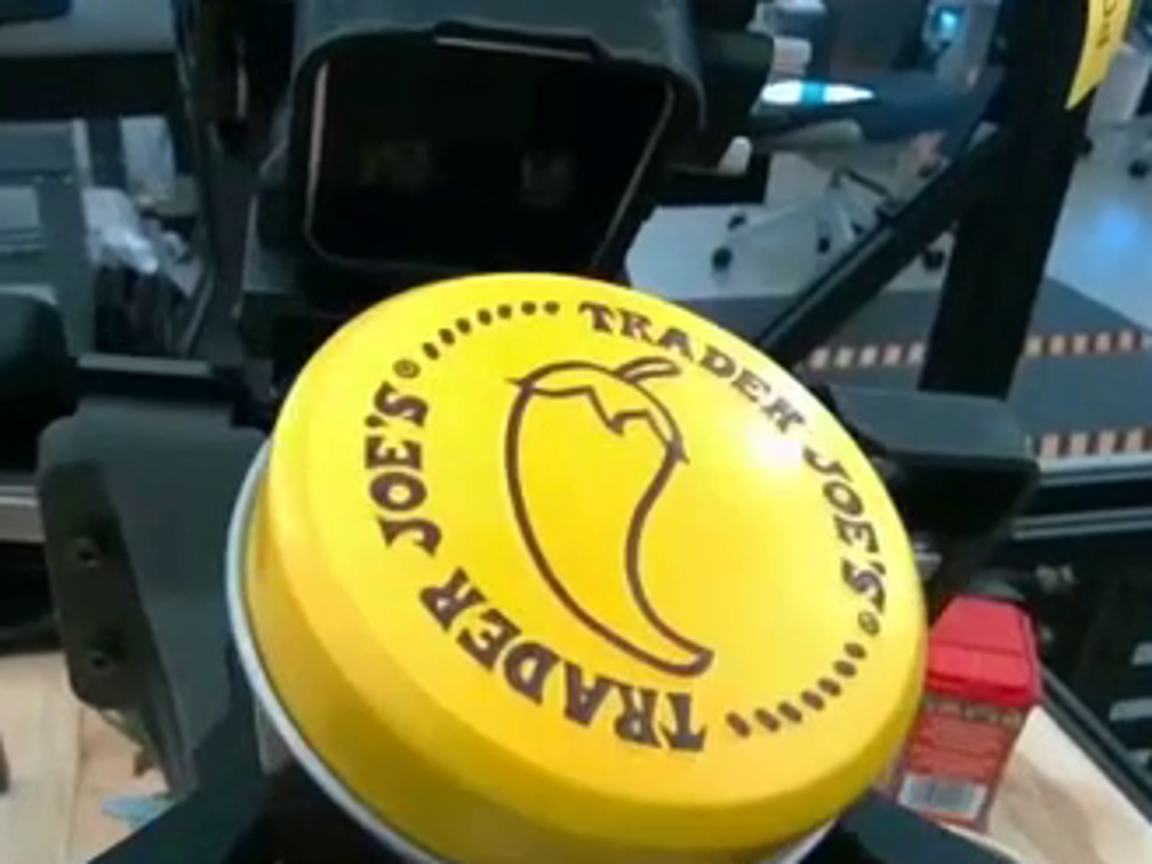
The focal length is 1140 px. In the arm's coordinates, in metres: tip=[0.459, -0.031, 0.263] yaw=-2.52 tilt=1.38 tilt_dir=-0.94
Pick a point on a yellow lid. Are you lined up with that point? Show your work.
Yellow lid: at (593, 568)
Going straight down, the gripper lands at: (523, 804)
Gap right in the image: about 0.001 m
Gap up in the image: about -0.022 m, ignoring height (the point only appears above the landing spot because of the viewpoint)
Image right, in the arm's axes = (cos(yaw), sin(yaw)) = (cos(-2.52), sin(-2.52)) = (-0.813, -0.582)
Image up, in the arm's axes = (-sin(yaw), cos(yaw)) = (0.582, -0.813)
Move = gap right * image right + gap up * image up = 0.001 * (-0.813, -0.582) + (-0.022) * (0.582, -0.813) = (-0.014, 0.017) m
Goal = tip + move = (0.459, -0.031) + (-0.014, 0.017) = (0.445, -0.014) m
Length of the move = sqrt((-0.014)^2 + 0.017^2) = 0.022 m
Lined up (within 0.02 m)? 0.022 >= 0.02, so no
